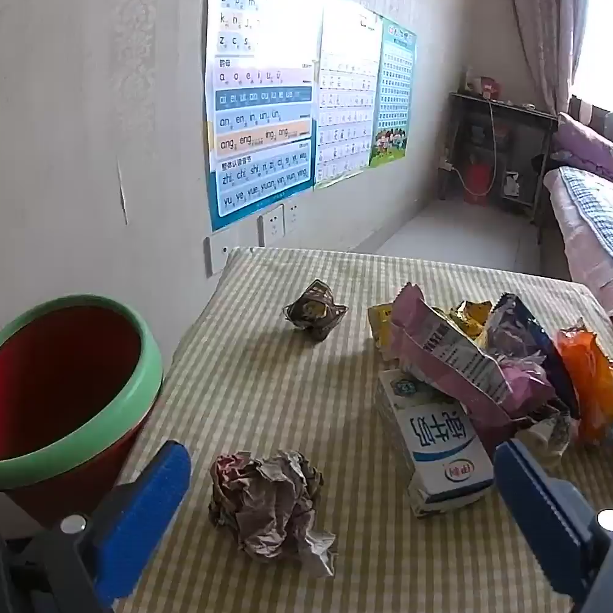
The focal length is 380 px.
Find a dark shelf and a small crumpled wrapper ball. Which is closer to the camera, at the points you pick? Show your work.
Dark shelf: at (503, 147), depth ≈ 212.2 cm
Small crumpled wrapper ball: at (316, 308), depth ≈ 35.1 cm
Comparison: 35.1 < 212.2
Answer: small crumpled wrapper ball
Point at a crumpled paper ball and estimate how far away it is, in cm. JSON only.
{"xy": [269, 512], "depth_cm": 18.6}
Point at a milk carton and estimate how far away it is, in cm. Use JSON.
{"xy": [434, 451], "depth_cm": 22.8}
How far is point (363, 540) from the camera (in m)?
0.213
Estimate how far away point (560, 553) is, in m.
0.063
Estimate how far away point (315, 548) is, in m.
0.178
